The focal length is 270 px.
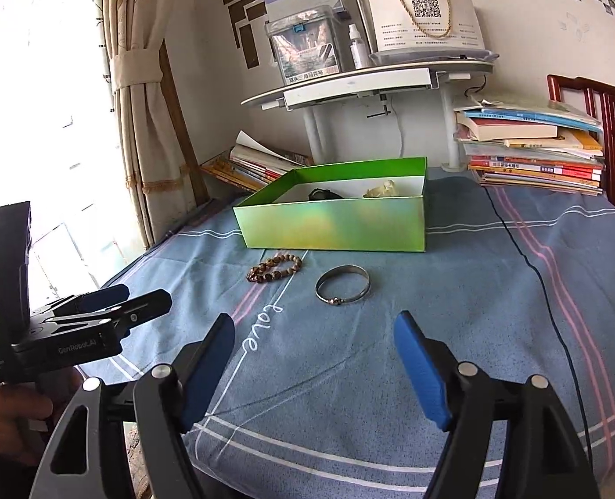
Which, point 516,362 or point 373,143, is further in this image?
point 373,143

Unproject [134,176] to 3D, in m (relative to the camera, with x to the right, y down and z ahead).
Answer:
(-0.385, -0.162, 0.497)

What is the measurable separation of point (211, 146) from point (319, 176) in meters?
0.395

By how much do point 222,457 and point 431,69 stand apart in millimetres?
520

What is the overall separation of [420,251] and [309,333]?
0.551 feet

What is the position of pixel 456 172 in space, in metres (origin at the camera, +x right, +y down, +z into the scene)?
(0.341, -0.176, 0.534)

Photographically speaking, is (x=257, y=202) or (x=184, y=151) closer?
(x=257, y=202)

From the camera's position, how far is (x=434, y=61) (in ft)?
1.010

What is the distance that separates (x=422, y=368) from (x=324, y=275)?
23.2 cm

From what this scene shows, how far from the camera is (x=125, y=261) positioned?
0.590m

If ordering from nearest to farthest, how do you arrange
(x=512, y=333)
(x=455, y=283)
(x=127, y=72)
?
(x=512, y=333) → (x=455, y=283) → (x=127, y=72)

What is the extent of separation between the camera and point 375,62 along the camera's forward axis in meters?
0.383

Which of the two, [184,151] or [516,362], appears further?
[184,151]

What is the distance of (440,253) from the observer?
298 millimetres

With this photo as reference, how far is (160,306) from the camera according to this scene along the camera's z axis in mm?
171

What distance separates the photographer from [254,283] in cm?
34.5

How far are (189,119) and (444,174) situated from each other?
67.3 cm

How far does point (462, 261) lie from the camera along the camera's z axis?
0.273m

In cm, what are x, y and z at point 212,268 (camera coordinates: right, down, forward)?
(-14.7, 3.0, 40.1)

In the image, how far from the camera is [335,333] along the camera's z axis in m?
0.238

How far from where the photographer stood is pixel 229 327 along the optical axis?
0.355 feet

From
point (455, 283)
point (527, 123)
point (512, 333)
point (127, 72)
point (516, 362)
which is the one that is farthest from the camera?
point (127, 72)

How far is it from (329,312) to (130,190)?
527 millimetres
